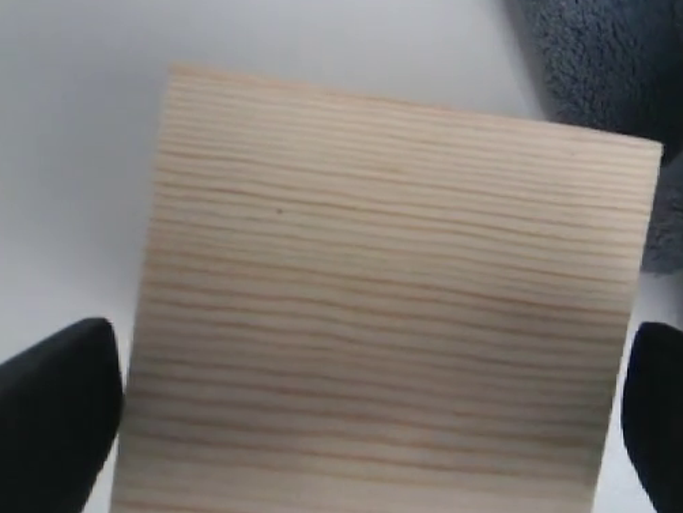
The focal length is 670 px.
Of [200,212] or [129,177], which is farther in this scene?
[129,177]

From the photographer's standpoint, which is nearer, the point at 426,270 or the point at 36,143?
the point at 426,270

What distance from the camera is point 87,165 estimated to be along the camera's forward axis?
0.607ft

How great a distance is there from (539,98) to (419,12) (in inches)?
1.58

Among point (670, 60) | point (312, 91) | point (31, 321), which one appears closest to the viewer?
point (312, 91)

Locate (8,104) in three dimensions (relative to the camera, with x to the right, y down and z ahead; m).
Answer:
(-0.089, -0.041, 0.183)

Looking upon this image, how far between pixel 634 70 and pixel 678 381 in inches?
3.86

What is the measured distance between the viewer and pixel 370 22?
17.8 cm

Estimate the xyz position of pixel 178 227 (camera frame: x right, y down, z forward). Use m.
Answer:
(-0.025, -0.004, 0.103)

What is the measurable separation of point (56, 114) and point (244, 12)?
5.8 centimetres

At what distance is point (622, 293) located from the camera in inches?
4.06

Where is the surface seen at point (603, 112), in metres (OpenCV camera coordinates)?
(0.069, -0.038, 0.172)

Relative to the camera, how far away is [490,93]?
0.589 ft

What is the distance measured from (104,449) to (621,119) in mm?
143

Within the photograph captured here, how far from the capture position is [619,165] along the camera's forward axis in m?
0.101

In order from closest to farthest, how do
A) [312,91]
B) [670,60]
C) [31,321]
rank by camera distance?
[312,91] < [670,60] < [31,321]

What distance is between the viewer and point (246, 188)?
10.2 centimetres

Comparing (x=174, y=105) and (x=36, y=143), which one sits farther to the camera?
(x=36, y=143)

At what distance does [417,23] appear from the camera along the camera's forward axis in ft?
0.582

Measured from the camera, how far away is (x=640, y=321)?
0.612 feet

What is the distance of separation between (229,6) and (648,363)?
13.4 cm

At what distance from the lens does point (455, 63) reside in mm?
179

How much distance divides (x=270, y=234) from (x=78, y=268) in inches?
4.20
